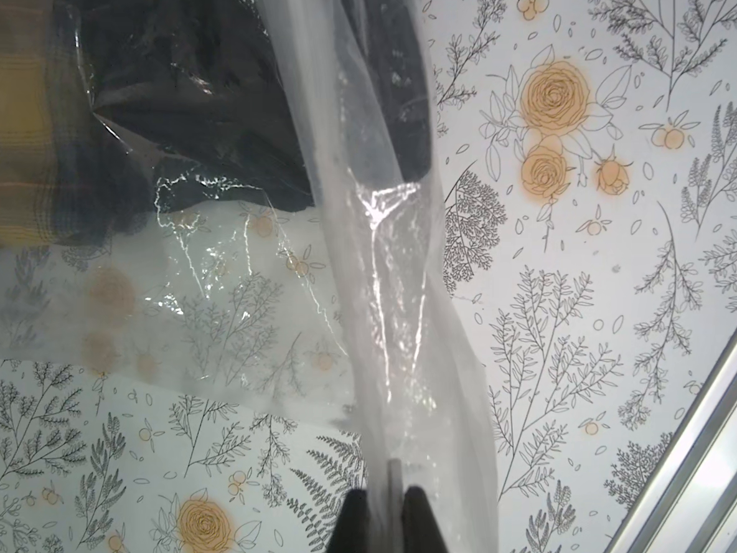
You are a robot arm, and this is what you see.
How far into the scene is pixel <511, 165>, counting from the camera (inches)? Just the number.
9.9
What is the distance between the camera and pixel <716, 238> (inches)? Just the number.
9.4
What's the range from the camera to pixel <310, 542> (inches)? Just the number.
11.8
Could you estimate how far pixel <659, 469> is from the camera (inches)? Just the number.
10.2
how far away is pixel <655, 365> from the camera in this shot
Use inches. Just the number.
9.9
